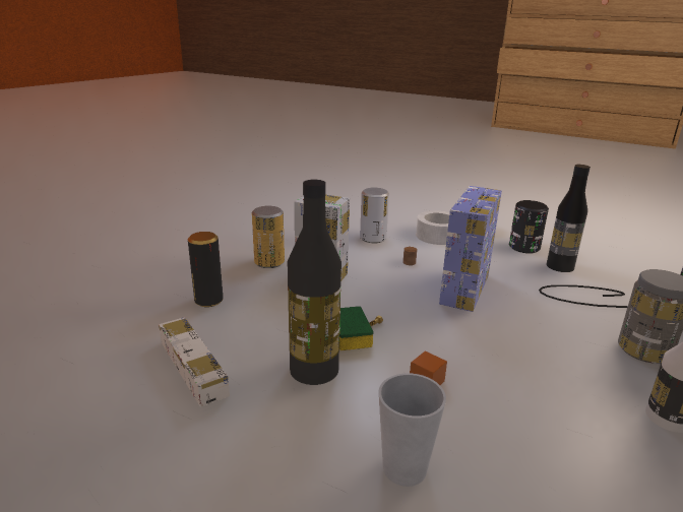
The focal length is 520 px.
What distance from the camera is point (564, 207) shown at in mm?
1096

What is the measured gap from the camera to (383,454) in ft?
2.027

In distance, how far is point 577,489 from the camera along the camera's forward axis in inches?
24.25

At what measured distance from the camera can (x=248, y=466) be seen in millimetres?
638

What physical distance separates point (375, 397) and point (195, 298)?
1.334ft

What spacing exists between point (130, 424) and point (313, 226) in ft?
1.178

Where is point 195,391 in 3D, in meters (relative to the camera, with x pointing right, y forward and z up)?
(-0.204, 0.734, -0.190)

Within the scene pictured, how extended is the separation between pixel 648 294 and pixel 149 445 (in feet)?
2.496

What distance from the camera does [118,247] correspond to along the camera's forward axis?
47.63 inches

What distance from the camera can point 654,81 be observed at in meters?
2.127

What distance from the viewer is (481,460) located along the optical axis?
2.143 feet

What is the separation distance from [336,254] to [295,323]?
11.7 cm

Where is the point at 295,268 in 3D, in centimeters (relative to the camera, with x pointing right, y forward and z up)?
(-6.3, 70.9, -1.7)

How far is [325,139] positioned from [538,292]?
142.7cm

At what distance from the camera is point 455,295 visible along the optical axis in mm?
981

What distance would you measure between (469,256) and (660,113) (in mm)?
1857

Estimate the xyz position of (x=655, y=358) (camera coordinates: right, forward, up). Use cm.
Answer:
(50.6, 83.5, -16.5)

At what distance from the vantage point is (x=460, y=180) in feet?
5.790
